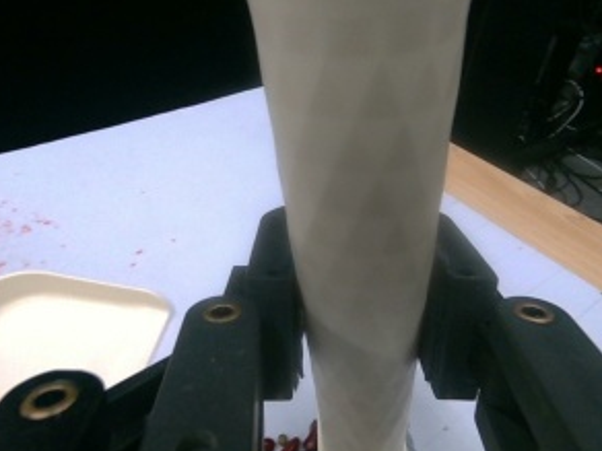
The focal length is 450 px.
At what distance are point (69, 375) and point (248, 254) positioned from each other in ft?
0.796

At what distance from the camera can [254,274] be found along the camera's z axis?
0.078 m

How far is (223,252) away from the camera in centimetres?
30.6

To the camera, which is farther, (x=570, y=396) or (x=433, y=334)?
(x=433, y=334)

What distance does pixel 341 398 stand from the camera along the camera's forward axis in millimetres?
87

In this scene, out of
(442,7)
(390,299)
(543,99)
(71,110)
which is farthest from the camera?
(543,99)

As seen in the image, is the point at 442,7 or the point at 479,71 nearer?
the point at 442,7

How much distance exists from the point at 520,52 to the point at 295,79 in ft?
4.590

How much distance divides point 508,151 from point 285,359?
156.8cm

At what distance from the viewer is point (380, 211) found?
0.062 metres

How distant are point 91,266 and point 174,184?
0.101m

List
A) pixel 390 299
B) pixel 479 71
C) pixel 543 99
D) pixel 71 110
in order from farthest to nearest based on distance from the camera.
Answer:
1. pixel 543 99
2. pixel 479 71
3. pixel 71 110
4. pixel 390 299

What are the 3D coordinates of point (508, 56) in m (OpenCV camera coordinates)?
(0.574, -0.468, 1.223)

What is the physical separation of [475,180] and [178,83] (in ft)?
2.445

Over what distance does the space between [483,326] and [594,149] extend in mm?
1971

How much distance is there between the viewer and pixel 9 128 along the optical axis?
72.6cm

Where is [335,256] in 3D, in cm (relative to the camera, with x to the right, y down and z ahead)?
(0.5, 0.5, 6.8)

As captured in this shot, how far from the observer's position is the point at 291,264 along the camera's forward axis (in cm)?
8.1

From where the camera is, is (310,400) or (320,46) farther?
(310,400)

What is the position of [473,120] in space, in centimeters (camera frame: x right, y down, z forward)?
(51.5, -31.4, 132.6)

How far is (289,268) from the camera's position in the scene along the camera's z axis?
80 mm

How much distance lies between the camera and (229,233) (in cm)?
32.1

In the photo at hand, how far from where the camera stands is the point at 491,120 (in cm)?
134.7
